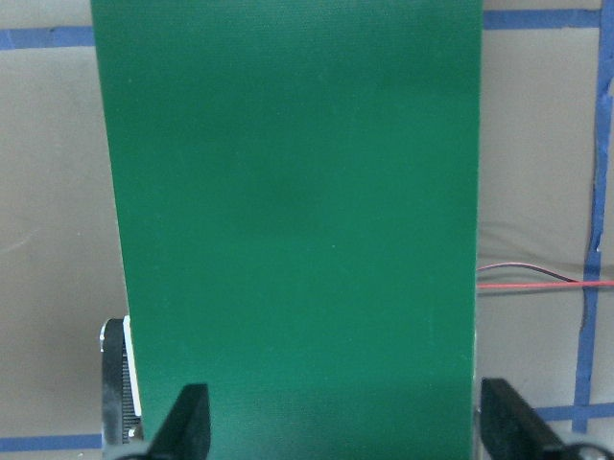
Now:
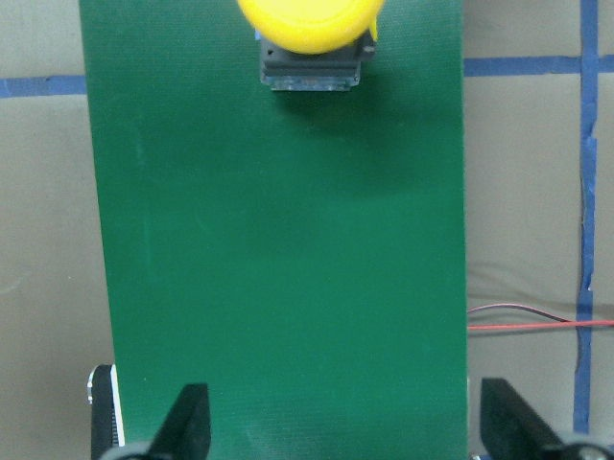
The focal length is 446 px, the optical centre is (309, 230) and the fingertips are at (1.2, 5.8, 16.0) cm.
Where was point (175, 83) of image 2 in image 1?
[185, 34]
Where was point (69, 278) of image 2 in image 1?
[78, 234]
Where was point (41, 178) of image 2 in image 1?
[48, 133]
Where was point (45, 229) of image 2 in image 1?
[53, 185]
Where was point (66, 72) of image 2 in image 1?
[71, 22]
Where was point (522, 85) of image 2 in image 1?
[537, 40]
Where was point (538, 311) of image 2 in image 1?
[545, 271]
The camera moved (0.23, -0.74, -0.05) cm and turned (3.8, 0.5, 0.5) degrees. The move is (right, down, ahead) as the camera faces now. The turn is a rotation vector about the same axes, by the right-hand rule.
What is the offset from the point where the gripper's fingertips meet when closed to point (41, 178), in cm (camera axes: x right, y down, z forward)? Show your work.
Same point in image 1: (48, 133)
Lens distortion: small
Without the rotation = (48, 133) rotated by (-3.8, -0.5, -0.5) degrees = (45, 165)
Disparity in y = 165 - 178 = -13 px
Pixels from centre = 165 - 230 = -65 px
Depth = (focal length * move down - pixels from centre * move ahead) / disparity = (446 * (-0.74) - (-65) * (-0.05)) / (-13) = (-330.04 - 3.25) / (-13) = -333.29 / (-13) = 25.6 cm
Right of the camera = (x - centre x) * depth / focal length = (41 - 309) * 25.6 / 446 = -15.4 cm
Down from the camera = (y - centre y) * depth / focal length = (178 - 230) * 25.6 / 446 = -3.0 cm
Offset = (right, down, depth) - fingertips = (-15.4, -3.0, 25.6) - (1.2, 5.8, 16.0) = (-16.6, -8.8, 9.6) cm
If I closed now, would that point be between the fingertips? no
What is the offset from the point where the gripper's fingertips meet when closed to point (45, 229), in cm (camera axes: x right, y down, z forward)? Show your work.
Same point in image 1: (53, 185)
Lens distortion: small, but there's too little parallax to triangulate reliably
Estimated depth: about 25.2 cm
Right of the camera = (x - centre x) * depth / focal length = (45 - 309) * 25.2 / 446 = -14.9 cm
Down from the camera = (y - centre y) * depth / focal length = (229 - 230) * 25.2 / 446 = -0.1 cm
Offset = (right, down, depth) - fingertips = (-14.9, -0.1, 25.2) - (1.2, 5.8, 16.0) = (-16.1, -5.9, 9.2) cm
If I closed now, would that point be between the fingertips? no
